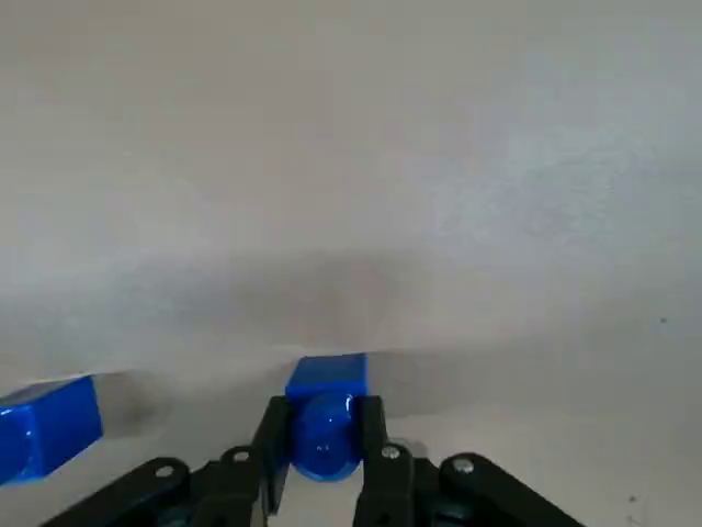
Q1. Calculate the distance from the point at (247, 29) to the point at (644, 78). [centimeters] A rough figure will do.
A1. 17

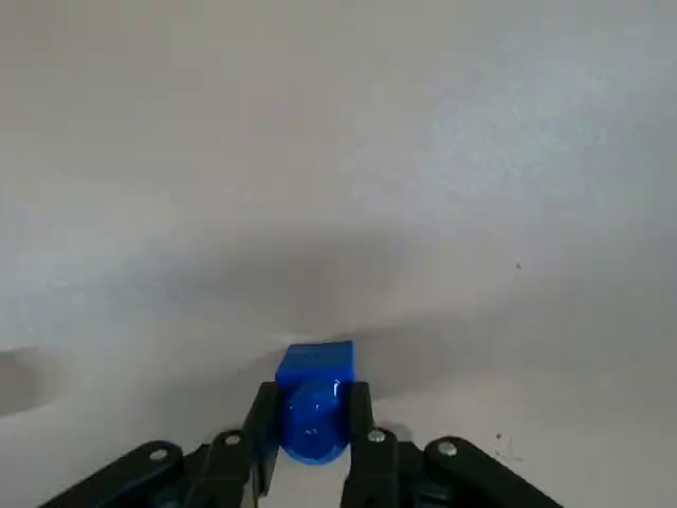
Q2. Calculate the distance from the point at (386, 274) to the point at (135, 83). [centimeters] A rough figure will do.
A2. 14

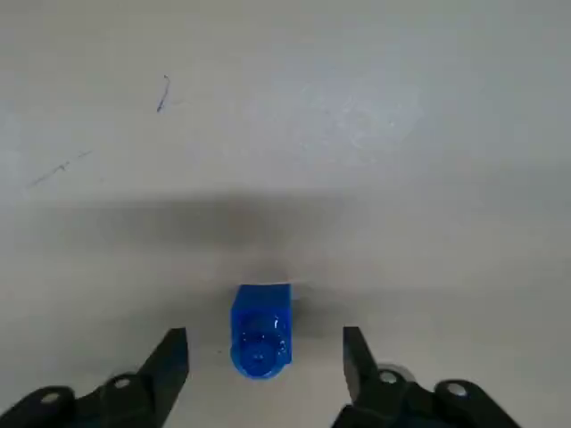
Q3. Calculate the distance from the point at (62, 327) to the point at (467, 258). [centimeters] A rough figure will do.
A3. 25

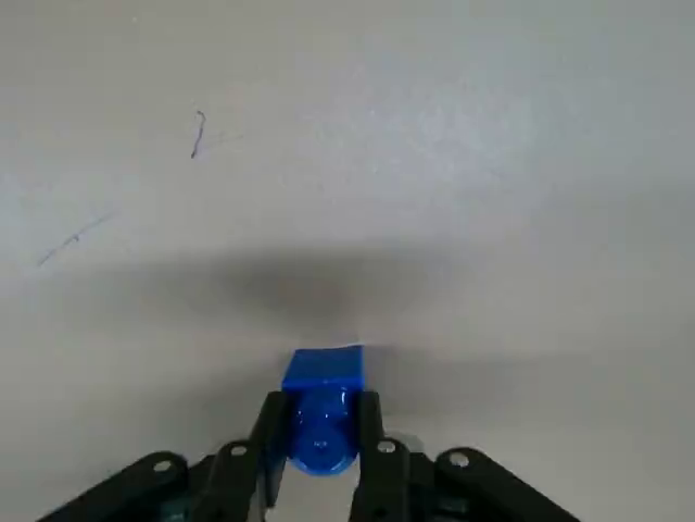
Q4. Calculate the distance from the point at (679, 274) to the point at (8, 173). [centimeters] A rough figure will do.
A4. 30

